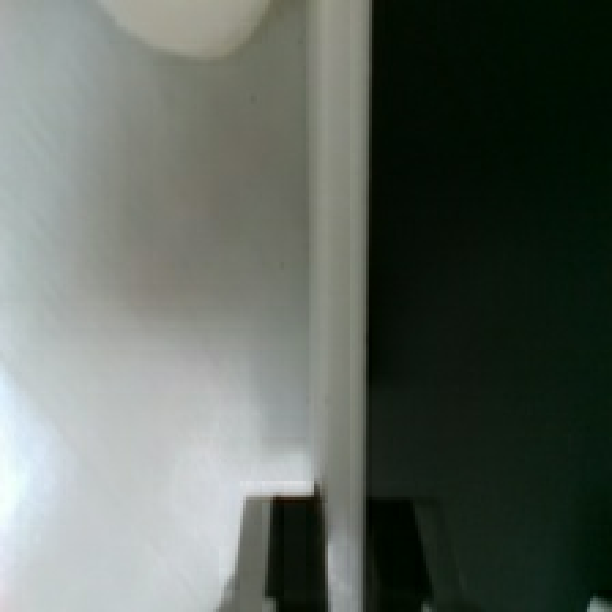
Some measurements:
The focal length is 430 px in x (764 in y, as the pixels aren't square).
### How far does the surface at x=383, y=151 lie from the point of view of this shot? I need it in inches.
4.1 in.

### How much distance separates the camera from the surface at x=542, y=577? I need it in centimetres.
12.7 cm.

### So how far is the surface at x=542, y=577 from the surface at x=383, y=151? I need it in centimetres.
8.6 cm.

